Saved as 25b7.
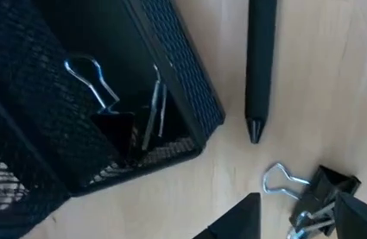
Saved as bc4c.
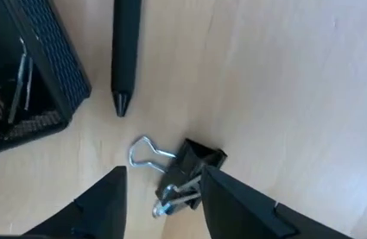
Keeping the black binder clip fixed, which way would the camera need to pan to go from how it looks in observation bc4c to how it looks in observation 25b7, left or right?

left

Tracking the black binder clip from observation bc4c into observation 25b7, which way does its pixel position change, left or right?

right

